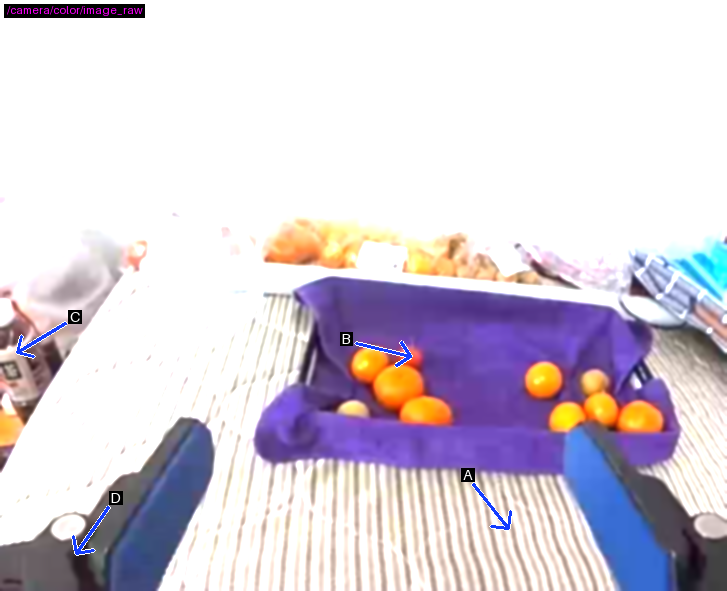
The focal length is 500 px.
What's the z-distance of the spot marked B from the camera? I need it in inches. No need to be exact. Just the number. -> 18
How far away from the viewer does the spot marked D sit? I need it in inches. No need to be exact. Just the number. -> 3
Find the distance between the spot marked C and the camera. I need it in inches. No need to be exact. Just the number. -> 17
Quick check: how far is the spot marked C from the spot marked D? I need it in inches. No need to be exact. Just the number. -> 19
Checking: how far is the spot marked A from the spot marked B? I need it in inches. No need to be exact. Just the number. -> 7
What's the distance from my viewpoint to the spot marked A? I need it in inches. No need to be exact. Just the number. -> 12
